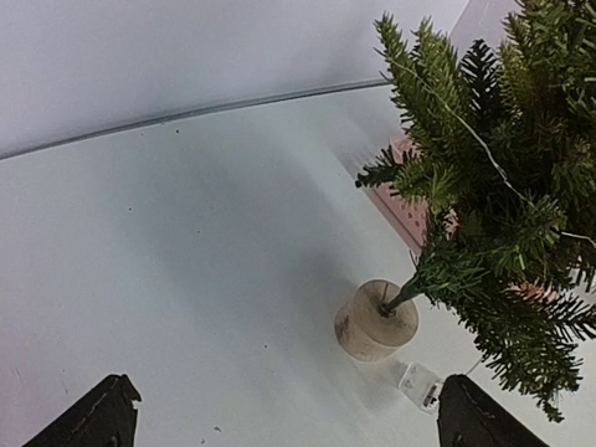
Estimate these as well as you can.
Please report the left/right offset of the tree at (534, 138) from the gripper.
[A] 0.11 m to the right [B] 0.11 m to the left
[A] 0.11 m to the right
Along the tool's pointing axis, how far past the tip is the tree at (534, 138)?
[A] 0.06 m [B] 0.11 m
[B] 0.11 m
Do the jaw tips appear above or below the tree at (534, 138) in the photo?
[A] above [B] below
[B] below
